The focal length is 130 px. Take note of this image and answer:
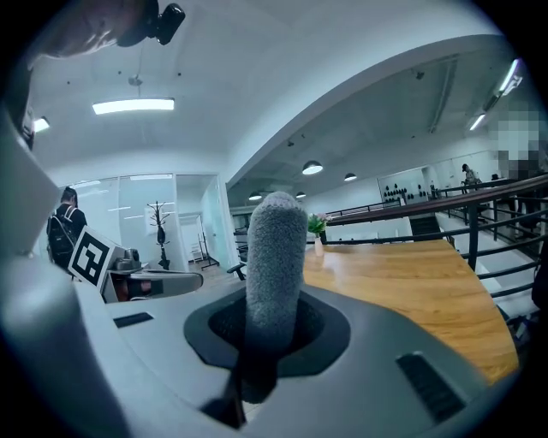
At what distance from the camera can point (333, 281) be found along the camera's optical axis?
49.9cm

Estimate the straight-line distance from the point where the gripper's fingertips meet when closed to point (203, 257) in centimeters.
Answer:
544.7

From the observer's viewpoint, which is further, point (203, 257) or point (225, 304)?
point (203, 257)

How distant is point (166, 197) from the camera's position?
6.779 ft

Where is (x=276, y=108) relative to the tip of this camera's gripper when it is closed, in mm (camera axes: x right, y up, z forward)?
(34, 1531, 1357)

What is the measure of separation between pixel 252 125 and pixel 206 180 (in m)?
1.727

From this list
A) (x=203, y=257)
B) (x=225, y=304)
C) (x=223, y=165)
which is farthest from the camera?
(x=203, y=257)

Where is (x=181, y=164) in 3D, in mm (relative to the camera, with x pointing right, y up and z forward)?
(-1938, 1070, 2242)

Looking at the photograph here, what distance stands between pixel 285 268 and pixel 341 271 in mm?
641

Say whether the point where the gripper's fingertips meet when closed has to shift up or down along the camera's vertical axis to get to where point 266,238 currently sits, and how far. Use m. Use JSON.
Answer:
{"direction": "up", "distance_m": 0.041}

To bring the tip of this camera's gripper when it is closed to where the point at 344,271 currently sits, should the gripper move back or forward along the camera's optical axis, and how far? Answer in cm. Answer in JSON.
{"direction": "forward", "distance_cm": 44.5}

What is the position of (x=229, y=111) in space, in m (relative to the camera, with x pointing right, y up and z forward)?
(-0.952, 2.207, 2.203)

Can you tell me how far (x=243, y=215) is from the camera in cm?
590.1

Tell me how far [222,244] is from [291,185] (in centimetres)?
444.7

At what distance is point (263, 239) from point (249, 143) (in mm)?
2395

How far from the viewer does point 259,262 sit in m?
0.066

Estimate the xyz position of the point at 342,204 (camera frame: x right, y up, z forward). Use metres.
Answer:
(3.055, 0.537, 5.399)

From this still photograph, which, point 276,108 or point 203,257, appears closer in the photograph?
point 276,108

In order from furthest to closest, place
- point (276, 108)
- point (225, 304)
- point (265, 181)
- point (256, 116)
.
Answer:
point (265, 181) > point (256, 116) > point (276, 108) > point (225, 304)

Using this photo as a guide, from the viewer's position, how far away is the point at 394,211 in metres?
0.744

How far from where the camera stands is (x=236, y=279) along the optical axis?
2759 millimetres

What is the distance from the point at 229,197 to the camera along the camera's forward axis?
5.260m

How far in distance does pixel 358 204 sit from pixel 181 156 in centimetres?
618.0

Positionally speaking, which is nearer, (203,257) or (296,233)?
(296,233)

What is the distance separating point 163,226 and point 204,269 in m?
2.268

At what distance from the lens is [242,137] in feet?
7.303

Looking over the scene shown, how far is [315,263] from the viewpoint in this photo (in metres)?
0.748
